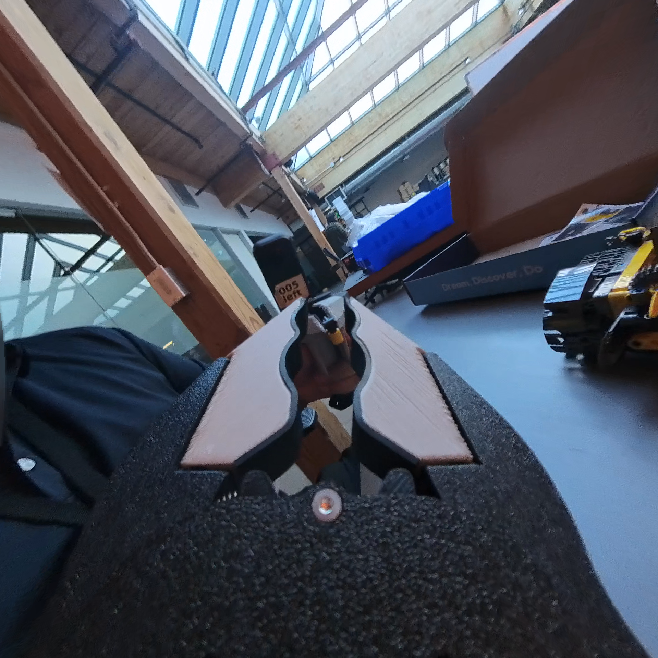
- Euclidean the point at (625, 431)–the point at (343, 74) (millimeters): 5950
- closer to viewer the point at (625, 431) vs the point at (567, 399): point at (625, 431)
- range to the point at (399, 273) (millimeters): 801
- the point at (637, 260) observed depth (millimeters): 201
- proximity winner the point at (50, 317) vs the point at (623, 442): point at (623, 442)
